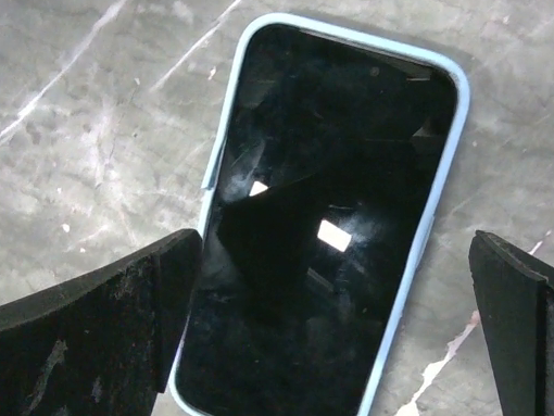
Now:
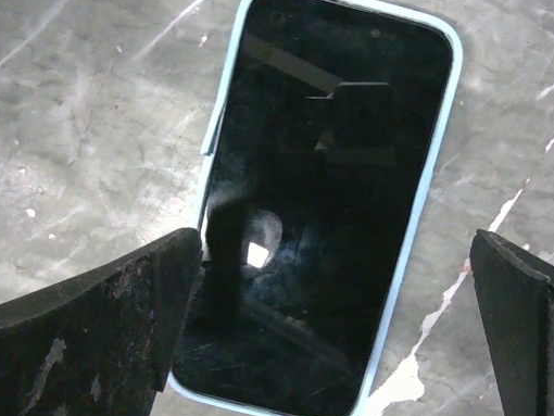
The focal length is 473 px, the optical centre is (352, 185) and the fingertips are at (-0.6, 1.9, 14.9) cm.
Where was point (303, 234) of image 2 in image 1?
[299, 268]
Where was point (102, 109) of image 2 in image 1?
[123, 137]
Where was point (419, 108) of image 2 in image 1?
[420, 148]
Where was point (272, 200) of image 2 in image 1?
[269, 231]
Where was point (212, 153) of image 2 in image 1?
[212, 187]
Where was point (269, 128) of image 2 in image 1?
[266, 165]
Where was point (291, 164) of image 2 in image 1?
[287, 200]
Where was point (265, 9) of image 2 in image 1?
[263, 46]
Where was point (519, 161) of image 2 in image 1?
[540, 210]
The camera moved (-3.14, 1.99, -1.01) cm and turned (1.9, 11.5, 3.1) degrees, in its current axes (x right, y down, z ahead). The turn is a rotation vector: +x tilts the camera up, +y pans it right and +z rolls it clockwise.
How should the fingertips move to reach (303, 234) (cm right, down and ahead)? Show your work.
Match in image 1: (299, 268)
Lens distortion: small
Corrected for the turn = (299, 268) rotated by (-1.9, -11.5, -3.1) degrees = (204, 294)
Shift in x = 204 − 303 = -99 px
Pixels from centre = 204 − 352 = -148 px
Depth = (focal length × move right − pixels from centre × move ahead) ÷ shift = (473 × (-3.14) − (-148) × (-1.01)) ÷ (-99) = (-1485.22 − 149.48) ÷ (-99) = -1634.7 ÷ (-99) = 16.5 cm
Right of the camera = (x − centre x) × depth ÷ focal length = (303 − 352) × 16.5 ÷ 473 = -1.7 cm
Down from the camera = (y − centre y) × depth ÷ focal length = (234 − 185) × 16.5 ÷ 473 = 1.7 cm
From the fingertips = (right, down, depth) − fingertips = (-1.7, 1.7, 16.5) − (-0.6, 1.9, 14.9) = (-1.1, -0.2, 1.6) cm
Would closing now pinch that exact spot? maybe
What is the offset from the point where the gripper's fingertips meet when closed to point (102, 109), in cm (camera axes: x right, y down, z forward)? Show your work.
Match in image 1: (123, 137)
Lens distortion: small
Corrected for the turn = (123, 137) rotated by (-1.9, -11.5, -3.1) degrees = (-10, 164)
Shift in x = -10 − 102 = -112 px
Pixels from centre = -10 − 352 = -362 px
Depth = (focal length × move right − pixels from centre × move ahead) ÷ shift = (473 × (-3.14) − (-362) × (-1.01)) ÷ (-112) = (-1485.22 − 365.62) ÷ (-112) = -1850.84 ÷ (-112) = 16.5 cm
Right of the camera = (x − centre x) × depth ÷ focal length = (102 − 352) × 16.5 ÷ 473 = -8.7 cm
Down from the camera = (y − centre y) × depth ÷ focal length = (109 − 185) × 16.5 ÷ 473 = -2.7 cm
From the fingertips = (right, down, depth) − fingertips = (-8.7, -2.7, 16.5) − (-0.6, 1.9, 14.9) = (-8.1, -4.6, 1.6) cm
Would closing now pinch that exact spot? no
